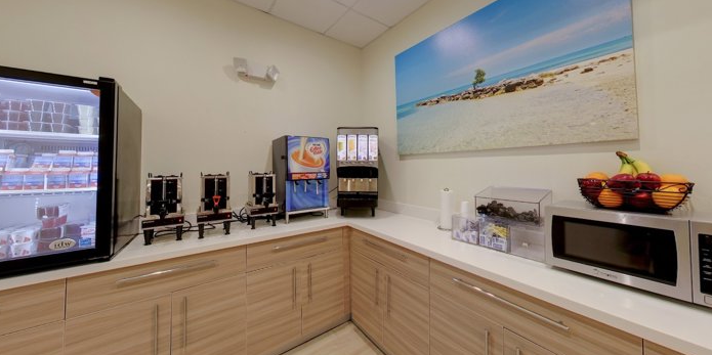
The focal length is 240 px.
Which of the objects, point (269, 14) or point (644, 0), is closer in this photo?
point (644, 0)

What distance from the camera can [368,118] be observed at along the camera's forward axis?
2561 mm

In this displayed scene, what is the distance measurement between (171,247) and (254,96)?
1.31 meters

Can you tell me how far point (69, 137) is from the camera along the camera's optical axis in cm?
98

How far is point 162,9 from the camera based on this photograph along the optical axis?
152 centimetres

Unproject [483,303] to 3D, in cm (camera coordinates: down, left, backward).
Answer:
(54, -54, -110)

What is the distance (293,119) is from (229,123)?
0.57 meters

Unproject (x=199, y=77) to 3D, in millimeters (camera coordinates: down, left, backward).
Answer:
(-777, 1223, -1676)

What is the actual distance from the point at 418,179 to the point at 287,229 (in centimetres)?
115

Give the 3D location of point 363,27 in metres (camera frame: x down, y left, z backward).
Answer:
(-1.44, -0.04, -2.21)

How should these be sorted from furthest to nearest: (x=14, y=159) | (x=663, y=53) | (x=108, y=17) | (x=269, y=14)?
1. (x=269, y=14)
2. (x=108, y=17)
3. (x=663, y=53)
4. (x=14, y=159)

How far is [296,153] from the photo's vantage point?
1808 millimetres

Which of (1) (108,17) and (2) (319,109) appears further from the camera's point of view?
(2) (319,109)

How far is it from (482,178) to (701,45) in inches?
38.1

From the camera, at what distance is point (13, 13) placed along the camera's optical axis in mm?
1098

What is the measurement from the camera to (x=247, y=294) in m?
1.37

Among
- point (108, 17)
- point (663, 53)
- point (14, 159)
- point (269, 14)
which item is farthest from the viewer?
point (269, 14)

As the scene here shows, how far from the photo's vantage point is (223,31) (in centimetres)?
177

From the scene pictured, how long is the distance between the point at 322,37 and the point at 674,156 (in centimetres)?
247

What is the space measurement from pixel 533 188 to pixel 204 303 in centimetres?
196

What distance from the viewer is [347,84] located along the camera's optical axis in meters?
2.54

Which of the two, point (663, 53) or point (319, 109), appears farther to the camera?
point (319, 109)

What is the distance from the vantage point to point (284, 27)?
2.07m
